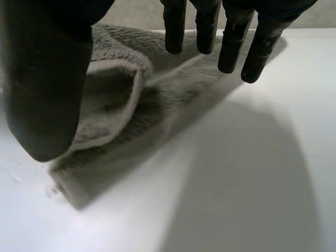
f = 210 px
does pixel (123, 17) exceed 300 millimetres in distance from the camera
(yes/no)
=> yes
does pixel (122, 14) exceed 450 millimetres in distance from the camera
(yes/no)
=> yes
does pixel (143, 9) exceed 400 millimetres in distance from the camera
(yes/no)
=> yes
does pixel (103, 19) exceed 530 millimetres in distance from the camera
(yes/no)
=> yes
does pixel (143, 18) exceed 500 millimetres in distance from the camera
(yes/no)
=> yes
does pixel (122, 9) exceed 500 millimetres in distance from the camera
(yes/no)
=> yes
